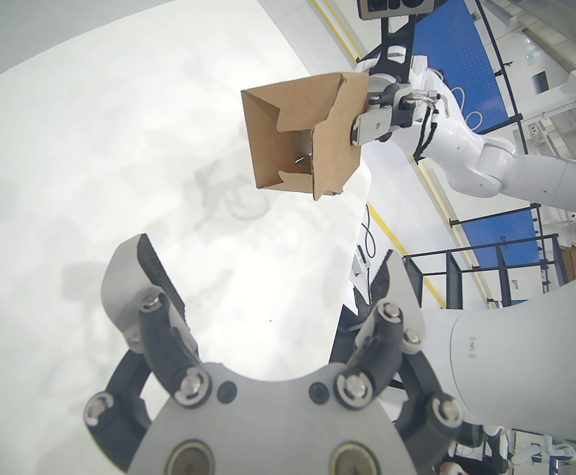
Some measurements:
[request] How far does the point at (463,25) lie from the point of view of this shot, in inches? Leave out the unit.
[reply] 69.1
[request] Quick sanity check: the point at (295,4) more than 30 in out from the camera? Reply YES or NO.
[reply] YES.
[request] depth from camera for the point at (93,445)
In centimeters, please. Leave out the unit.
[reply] 17.4
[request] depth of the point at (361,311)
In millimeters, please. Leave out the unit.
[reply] 913
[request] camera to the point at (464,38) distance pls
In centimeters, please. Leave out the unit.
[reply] 182.9
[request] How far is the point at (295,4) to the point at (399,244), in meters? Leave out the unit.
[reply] 2.441
